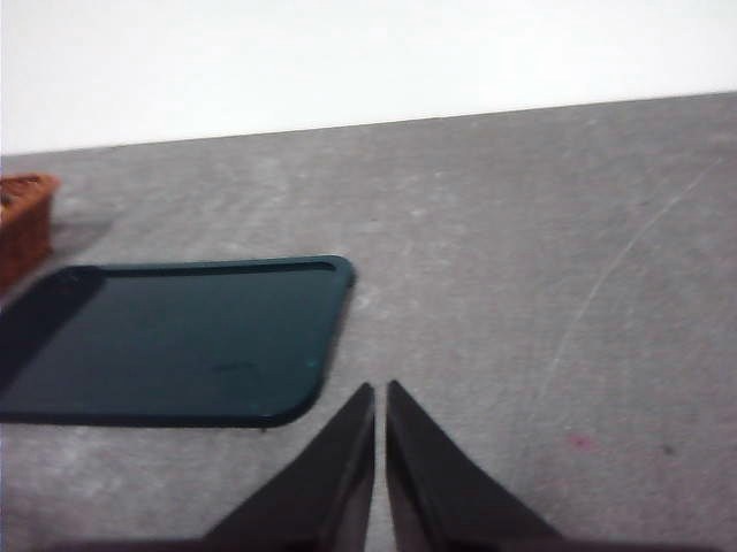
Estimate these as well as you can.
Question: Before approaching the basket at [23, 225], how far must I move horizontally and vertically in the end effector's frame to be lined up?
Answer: left 29.7 cm, down 4.8 cm

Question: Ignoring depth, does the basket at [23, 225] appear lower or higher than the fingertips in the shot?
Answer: higher

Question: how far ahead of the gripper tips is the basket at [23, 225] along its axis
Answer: 31.9 cm

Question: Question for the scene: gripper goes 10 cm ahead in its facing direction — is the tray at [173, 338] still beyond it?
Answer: yes

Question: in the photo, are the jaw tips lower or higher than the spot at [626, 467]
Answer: higher

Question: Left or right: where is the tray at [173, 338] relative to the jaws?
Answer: left

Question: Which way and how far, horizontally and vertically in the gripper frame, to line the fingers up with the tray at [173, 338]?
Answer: left 13.8 cm, down 9.6 cm

